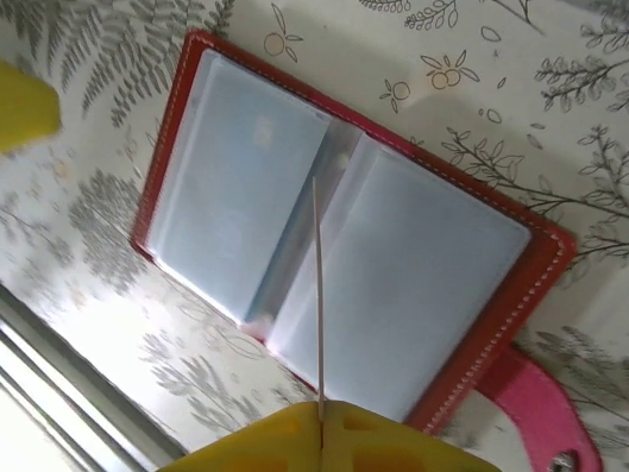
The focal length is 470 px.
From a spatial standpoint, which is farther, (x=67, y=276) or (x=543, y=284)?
(x=67, y=276)

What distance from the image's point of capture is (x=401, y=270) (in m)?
0.16

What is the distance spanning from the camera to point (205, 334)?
220mm

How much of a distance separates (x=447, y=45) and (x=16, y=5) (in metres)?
0.22

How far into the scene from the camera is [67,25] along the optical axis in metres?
0.22

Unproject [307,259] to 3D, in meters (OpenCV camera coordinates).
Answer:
(-0.003, 0.009, 0.173)

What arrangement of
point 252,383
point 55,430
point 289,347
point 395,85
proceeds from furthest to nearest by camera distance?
1. point 55,430
2. point 252,383
3. point 289,347
4. point 395,85

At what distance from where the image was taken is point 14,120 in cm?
14.1

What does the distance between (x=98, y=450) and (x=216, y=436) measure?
4.26 inches

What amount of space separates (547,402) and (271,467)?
0.349 ft

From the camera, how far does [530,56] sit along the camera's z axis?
0.13 m

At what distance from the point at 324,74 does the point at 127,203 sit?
0.393ft

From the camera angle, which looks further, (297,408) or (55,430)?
(55,430)

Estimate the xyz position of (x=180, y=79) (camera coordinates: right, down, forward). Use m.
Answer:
(-0.054, -0.063, 0.186)

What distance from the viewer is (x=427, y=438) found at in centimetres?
7.3

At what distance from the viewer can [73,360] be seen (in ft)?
0.91

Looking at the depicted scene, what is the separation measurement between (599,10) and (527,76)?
2.3 cm

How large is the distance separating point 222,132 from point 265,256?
0.165ft

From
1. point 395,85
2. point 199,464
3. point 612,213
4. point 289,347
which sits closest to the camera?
point 199,464

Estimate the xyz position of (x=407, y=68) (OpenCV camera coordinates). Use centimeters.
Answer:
(3.0, -5.4, 15.1)

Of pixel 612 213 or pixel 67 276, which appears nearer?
pixel 612 213

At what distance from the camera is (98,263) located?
24.7 cm

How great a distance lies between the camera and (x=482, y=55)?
140mm
